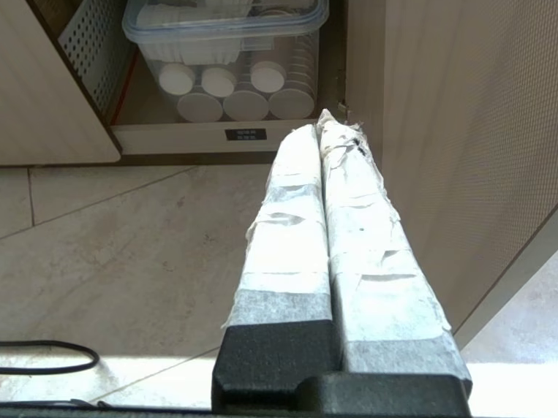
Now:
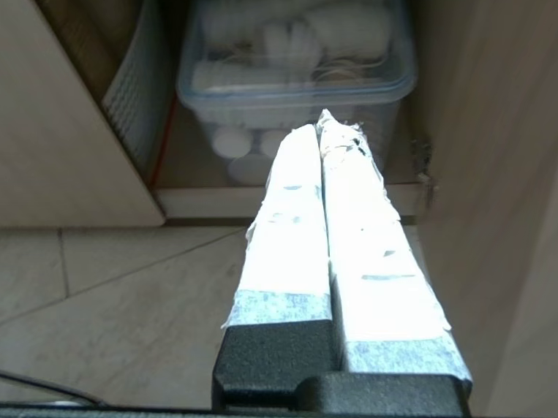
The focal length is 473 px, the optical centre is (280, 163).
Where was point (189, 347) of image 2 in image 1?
[139, 265]
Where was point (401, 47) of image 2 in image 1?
out of view
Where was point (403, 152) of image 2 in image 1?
[332, 91]
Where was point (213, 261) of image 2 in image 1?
[165, 194]
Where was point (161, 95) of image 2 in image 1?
[120, 47]
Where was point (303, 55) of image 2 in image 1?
[236, 0]
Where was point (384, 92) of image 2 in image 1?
[302, 23]
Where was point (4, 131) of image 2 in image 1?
out of view
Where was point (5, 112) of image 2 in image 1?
out of view
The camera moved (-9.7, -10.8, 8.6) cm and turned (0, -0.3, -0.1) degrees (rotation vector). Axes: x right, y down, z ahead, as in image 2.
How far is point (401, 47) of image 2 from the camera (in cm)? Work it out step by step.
Same point in image 1: out of view, so can't triangulate
Estimated depth ≈ 62.2 cm
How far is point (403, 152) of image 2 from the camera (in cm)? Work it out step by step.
Same point in image 1: (332, 91)
Lens distortion: small
Without the rotation = (332, 91) rotated by (0, 0.3, 0.1) degrees = (335, 91)
Disparity in x = 335 - 403 = -68 px
Pixels from centre = 335 - 280 = 55 px
Depth = (focal length * move right - pixels from centre * move ahead) / disparity = (473 * (-9.7) - 55 * 8.6) / (-68) = (-4588.1 - 473) / (-68) = -5061.1 / (-68) = 74.4 cm
